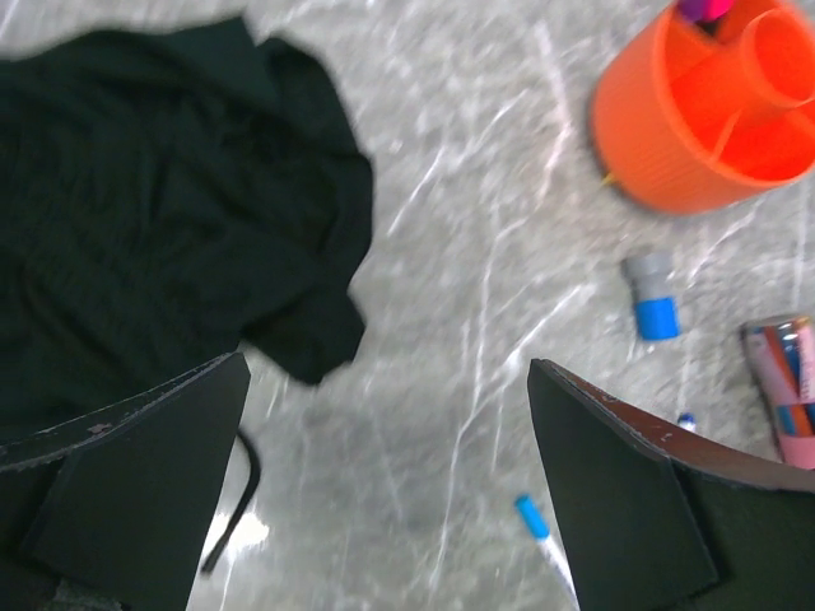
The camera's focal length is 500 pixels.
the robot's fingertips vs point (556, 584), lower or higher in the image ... higher
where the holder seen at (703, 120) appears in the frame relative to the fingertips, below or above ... above
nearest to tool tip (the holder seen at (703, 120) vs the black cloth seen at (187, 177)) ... the black cloth
